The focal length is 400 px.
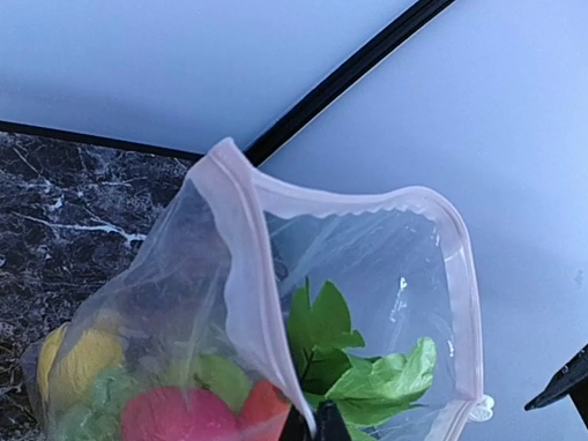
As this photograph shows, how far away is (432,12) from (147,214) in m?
0.561

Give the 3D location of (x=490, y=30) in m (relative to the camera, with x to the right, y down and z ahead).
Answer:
(0.324, -0.313, 0.548)

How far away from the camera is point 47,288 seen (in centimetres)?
33.2

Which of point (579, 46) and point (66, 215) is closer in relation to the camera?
point (66, 215)

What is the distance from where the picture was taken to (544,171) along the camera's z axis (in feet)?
1.685

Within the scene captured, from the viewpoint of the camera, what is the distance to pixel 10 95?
0.372 meters

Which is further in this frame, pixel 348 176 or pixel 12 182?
pixel 348 176

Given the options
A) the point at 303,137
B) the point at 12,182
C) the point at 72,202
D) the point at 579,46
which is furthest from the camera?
the point at 303,137

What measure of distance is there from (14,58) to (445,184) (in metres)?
0.620

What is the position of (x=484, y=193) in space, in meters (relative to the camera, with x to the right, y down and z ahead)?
(0.294, -0.041, 0.565)

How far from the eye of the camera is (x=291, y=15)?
0.507 meters

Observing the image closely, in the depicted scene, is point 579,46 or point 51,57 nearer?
point 51,57

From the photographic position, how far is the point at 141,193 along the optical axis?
1.664ft

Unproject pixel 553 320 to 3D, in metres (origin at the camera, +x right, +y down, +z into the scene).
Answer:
(0.394, 0.156, 0.502)

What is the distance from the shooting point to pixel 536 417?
0.503 m

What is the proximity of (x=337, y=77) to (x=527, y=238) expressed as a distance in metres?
0.419

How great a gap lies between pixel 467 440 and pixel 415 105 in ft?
1.902

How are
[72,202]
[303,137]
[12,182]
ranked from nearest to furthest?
[12,182] → [72,202] → [303,137]

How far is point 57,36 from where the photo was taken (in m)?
0.349

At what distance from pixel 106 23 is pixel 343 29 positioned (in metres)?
0.369

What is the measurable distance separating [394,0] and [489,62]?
186 millimetres

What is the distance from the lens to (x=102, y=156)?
1.594 ft

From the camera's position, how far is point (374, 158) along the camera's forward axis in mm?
661
